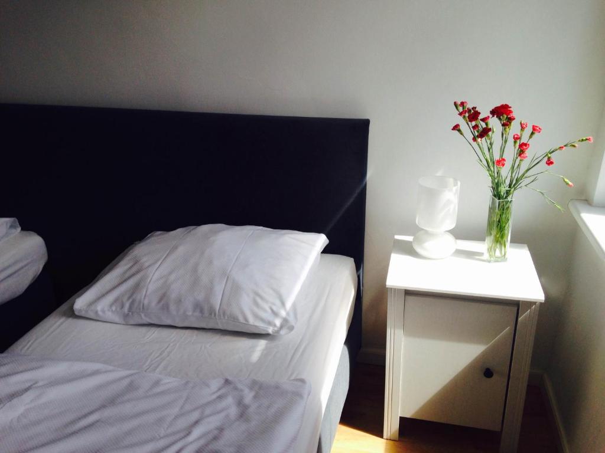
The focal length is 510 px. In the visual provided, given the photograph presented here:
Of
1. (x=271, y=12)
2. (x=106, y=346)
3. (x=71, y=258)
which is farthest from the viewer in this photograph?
(x=71, y=258)

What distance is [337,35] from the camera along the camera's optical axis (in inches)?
65.8

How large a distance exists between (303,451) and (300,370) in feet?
0.72

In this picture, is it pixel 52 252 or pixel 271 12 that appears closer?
pixel 271 12

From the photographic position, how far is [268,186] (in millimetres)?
1815

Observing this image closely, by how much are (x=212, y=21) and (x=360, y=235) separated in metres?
0.90

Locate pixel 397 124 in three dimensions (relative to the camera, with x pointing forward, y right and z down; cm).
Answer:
(171, 32, -34)

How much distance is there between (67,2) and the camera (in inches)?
73.2

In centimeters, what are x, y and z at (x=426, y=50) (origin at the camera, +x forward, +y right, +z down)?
(162, 39, -56)

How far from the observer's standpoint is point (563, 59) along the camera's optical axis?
60.2 inches

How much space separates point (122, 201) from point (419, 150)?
1.12m

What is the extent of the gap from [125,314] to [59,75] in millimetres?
1046

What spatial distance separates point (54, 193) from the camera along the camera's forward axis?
2.01 meters

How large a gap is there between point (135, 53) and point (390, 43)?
36.5 inches

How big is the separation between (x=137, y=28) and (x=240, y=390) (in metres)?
1.36

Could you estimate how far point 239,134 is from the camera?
178cm

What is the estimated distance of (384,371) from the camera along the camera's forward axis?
6.61 feet

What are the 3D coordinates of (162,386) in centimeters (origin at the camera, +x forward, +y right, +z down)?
(116, -32, 36)

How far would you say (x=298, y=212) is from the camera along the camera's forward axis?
5.98ft

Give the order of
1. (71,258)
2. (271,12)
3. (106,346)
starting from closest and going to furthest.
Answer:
(106,346) < (271,12) < (71,258)

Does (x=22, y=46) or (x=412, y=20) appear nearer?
(x=412, y=20)

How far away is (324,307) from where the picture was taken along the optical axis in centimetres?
154
